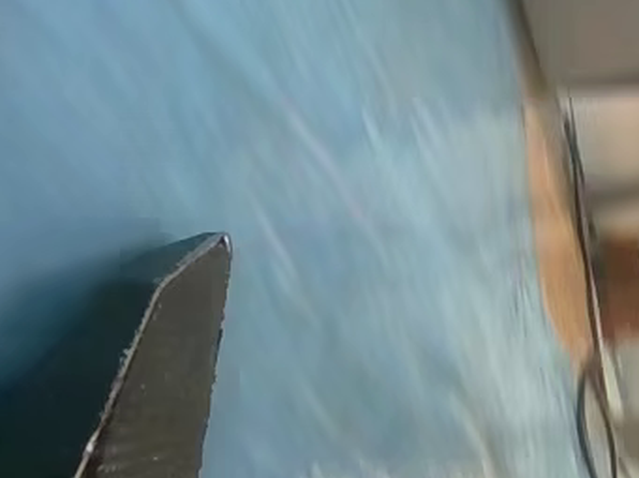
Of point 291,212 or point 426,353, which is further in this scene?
point 426,353

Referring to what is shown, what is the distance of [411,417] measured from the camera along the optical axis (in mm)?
191

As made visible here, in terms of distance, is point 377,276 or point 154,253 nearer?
point 154,253

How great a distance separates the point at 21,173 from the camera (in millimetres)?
82

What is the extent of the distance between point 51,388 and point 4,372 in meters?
0.010

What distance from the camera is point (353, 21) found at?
19.6cm

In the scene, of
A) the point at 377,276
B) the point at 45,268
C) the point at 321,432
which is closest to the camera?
the point at 45,268

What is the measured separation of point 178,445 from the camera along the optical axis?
0.082 meters

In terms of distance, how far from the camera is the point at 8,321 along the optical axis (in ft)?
0.252

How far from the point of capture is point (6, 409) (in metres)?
0.067

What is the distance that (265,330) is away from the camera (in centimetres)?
12.6

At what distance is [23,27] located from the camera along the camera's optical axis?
0.084m

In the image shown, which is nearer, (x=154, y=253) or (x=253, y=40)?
(x=154, y=253)

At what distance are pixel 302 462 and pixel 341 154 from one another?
73 mm

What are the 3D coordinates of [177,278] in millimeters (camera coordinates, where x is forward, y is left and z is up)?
(86, 16, -4)

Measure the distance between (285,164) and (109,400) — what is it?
0.083 meters

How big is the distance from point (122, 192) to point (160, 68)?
22mm

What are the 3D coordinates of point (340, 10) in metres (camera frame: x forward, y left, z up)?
(0.187, -0.005, 0.059)

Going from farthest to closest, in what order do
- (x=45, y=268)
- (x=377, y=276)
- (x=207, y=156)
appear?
(x=377, y=276) → (x=207, y=156) → (x=45, y=268)

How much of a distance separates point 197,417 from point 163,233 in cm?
2.7

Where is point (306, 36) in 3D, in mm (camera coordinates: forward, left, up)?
(163, 3, 45)

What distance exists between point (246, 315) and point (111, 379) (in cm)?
5.4

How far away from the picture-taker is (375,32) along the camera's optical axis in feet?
0.707
